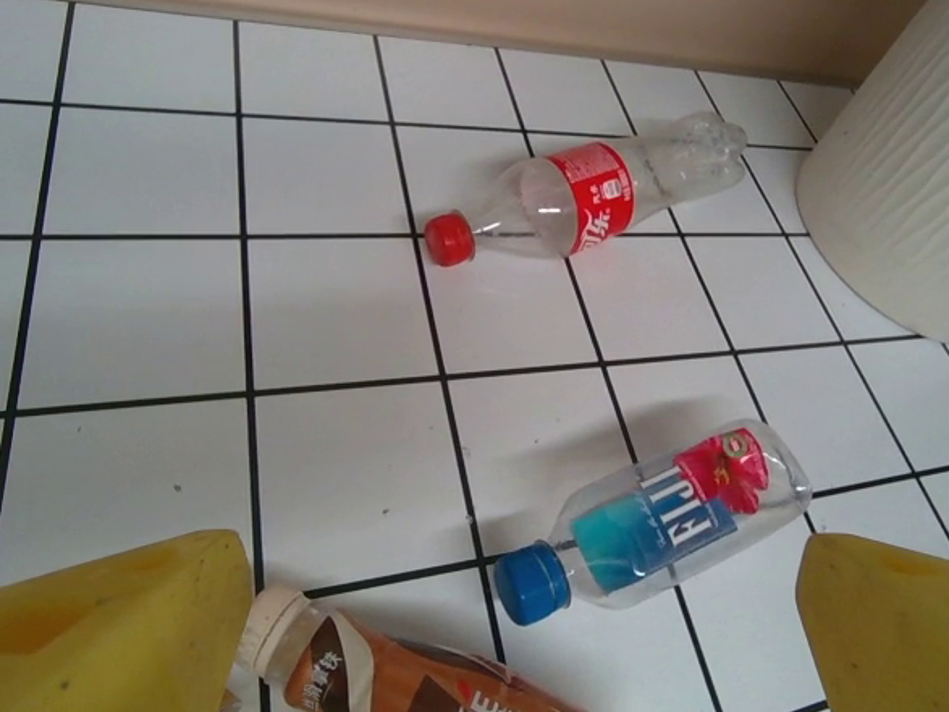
Query: Does moving the brown bottle at (335,667) a short way to the left in the image take it farther from the blue-capped bottle at (666,517)?
Result: Yes
Query: Suppose a calibration error shifted a marker from the brown bottle at (335,667) to the blue-capped bottle at (666,517). In which direction is the shift, right or left?
Result: Right
